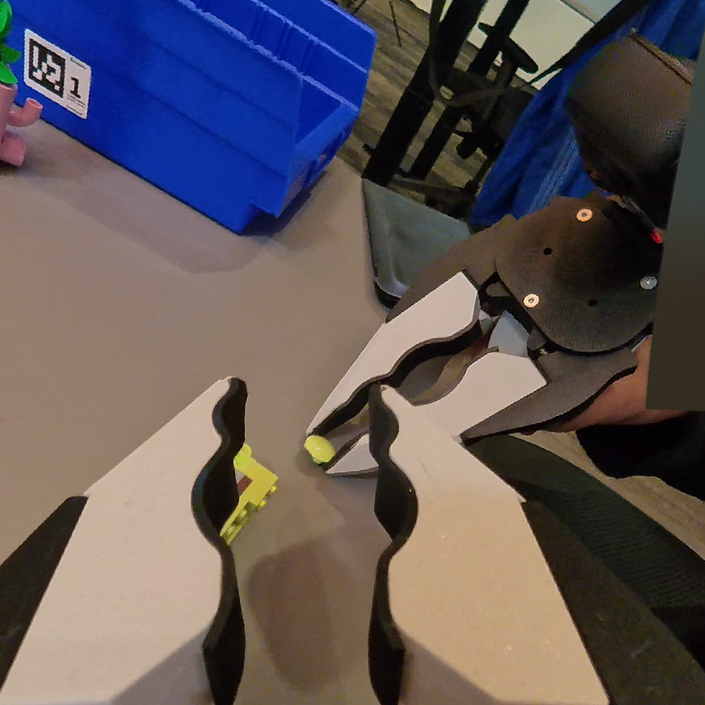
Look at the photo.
which one is more distant the spot at pixel 132,701 or the spot at pixel 206,76

The spot at pixel 206,76

What's the depth of the spot at pixel 201,95 in this frame (mm)?

323 mm

Range to the spot at pixel 345,321 (mm)?

359 mm

How far is the spot at pixel 206,76 from the spot at pixel 132,701 (mm)?

322 mm

What's the distance to the spot at pixel 480,136 from the camera position (mm)?

2071 mm

How far away from the viewer does the spot at pixel 529,347 sit (mm)?

236 mm

Work out how far the spot at pixel 599,383 is from the camera's viewpoint. Answer in mm.

222 mm

